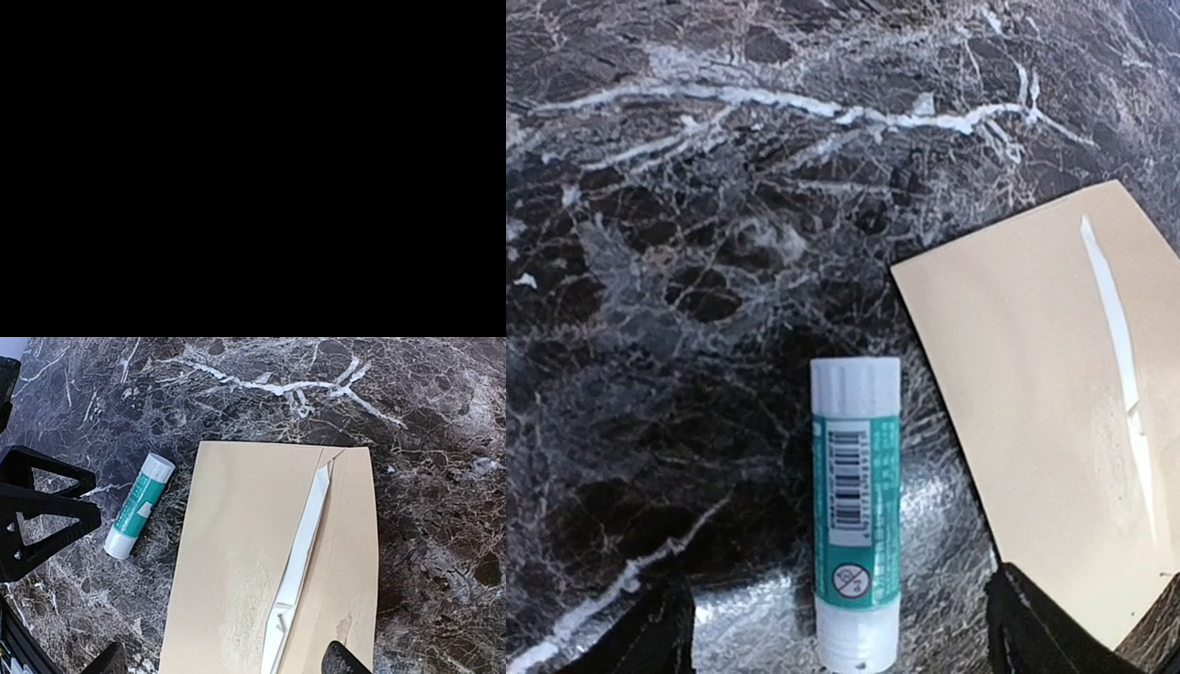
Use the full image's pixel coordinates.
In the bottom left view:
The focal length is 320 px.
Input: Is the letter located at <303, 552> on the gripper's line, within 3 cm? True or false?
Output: False.
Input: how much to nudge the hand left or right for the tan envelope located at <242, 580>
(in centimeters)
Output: Right by 1.1 cm.
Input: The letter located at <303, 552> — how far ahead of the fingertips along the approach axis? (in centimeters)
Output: 8.6 cm.
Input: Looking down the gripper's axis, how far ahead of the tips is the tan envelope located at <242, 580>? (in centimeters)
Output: 9.5 cm.
